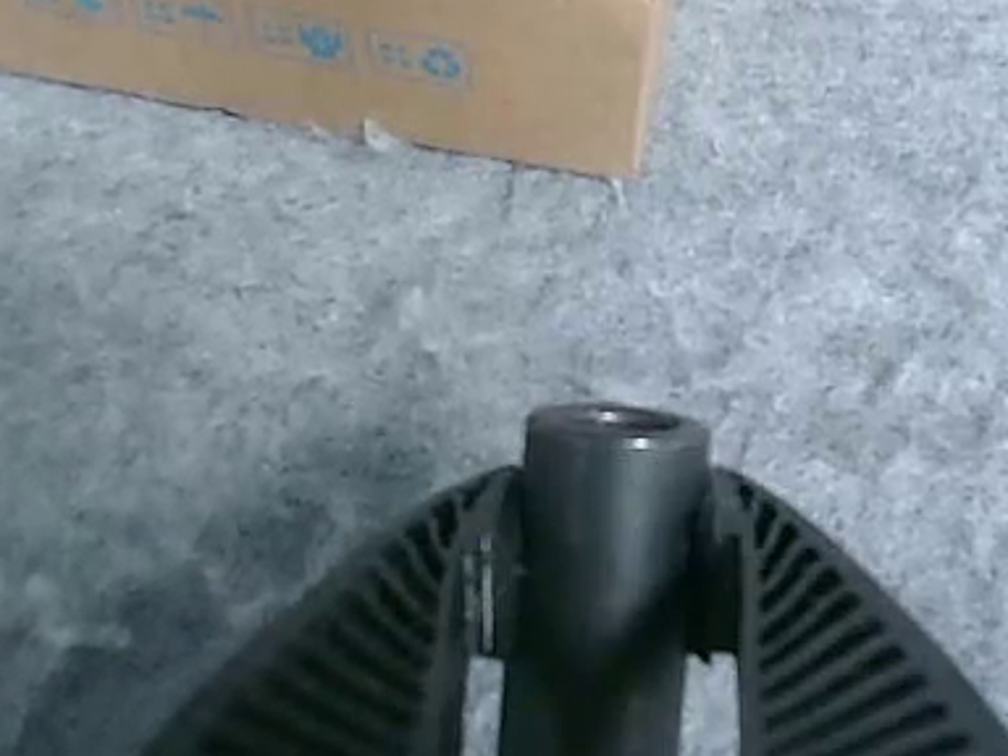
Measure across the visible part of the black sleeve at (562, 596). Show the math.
Physical size ≈ 2.1 cm
Edges: (493, 587), (691, 613)
Size in pixels = √((691 − 493)² + (613 − 587)²) = 200 px
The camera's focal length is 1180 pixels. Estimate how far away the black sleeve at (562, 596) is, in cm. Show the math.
Depth = focal length × physical size / size in pixels = 1180 × 2.1 / 200 = 12.4 cm
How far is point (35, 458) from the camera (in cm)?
19.1
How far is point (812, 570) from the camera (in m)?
0.109
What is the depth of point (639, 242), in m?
0.226
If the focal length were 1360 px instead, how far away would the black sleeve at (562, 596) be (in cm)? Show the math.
Depth = focal length × physical size / size in pixels = 1360 × 2.1 / 200 = 14.3 cm
